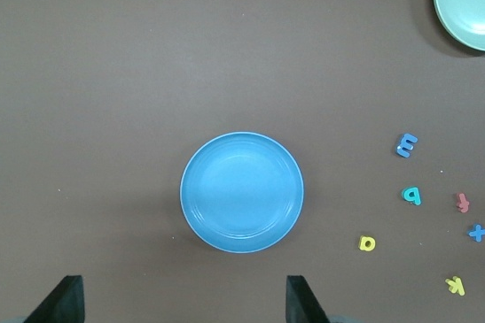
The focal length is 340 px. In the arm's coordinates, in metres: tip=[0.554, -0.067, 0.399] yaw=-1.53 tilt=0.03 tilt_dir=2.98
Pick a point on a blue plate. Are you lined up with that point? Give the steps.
Blue plate: pixel (241, 191)
Going straight down, the gripper lands at: (202, 163)
Error right in the image ≈ 0.062 m
Error up in the image ≈ -0.050 m
Image right, in the arm's axes = (cos(yaw), sin(yaw)) = (cos(-1.53), sin(-1.53)) = (0.041, -0.999)
Image up, in the arm's axes = (-sin(yaw), cos(yaw)) = (0.999, 0.041)
Move = error right × image right + error up × image up = 0.062 × (0.041, -0.999) + (-0.050) × (0.999, 0.041) = (-0.047, -0.064) m
New position = tip + move = (0.554, -0.067) + (-0.047, -0.064) = (0.507, -0.131) m
Length of the move = √((-0.047)² + (-0.064)²) = 0.079 m
Lined up (within 0.02 m)? 0.079 ≥ 0.02, so no
